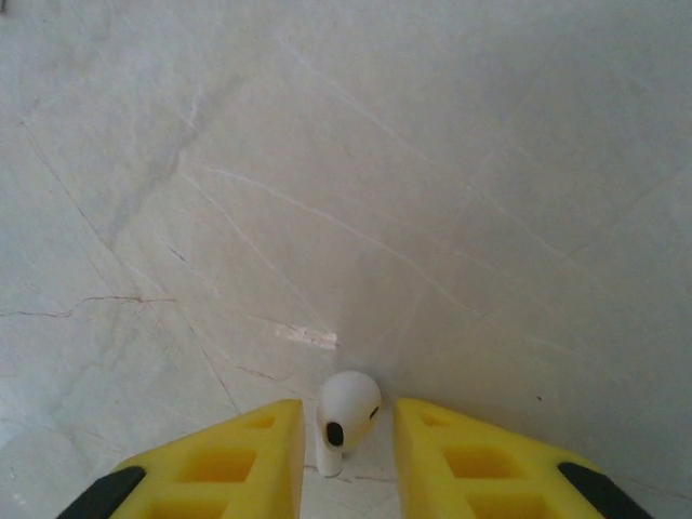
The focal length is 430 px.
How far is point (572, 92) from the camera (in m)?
0.06
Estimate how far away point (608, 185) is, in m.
0.06
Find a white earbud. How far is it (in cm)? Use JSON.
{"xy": [348, 403], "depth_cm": 9.0}
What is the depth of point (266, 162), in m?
0.09
